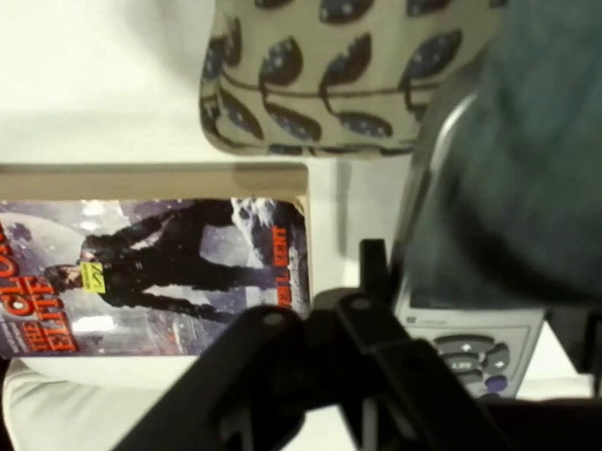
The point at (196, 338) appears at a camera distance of 319 mm.
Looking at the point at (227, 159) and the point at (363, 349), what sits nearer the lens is the point at (363, 349).
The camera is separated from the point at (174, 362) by 379 mm.
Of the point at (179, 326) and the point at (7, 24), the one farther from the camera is the point at (179, 326).
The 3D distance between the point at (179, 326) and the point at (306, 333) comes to 206 mm.
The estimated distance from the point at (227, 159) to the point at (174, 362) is 158 mm.
